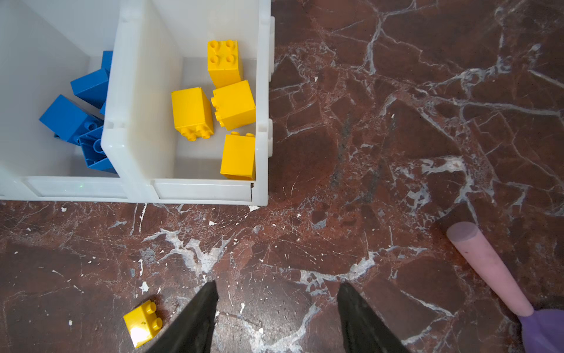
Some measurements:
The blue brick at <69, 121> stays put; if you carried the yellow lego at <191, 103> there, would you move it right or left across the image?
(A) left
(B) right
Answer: A
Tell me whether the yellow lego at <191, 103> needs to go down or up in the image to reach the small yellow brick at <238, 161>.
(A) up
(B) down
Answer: B
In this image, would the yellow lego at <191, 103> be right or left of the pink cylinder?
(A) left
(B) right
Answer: A
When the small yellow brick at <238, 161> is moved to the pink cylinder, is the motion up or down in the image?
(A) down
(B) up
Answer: A
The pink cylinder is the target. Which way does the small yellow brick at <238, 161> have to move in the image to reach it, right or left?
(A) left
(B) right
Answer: B
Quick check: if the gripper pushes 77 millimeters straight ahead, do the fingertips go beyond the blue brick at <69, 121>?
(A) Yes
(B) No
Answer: B
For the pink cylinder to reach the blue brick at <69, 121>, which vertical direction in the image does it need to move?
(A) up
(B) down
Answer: A
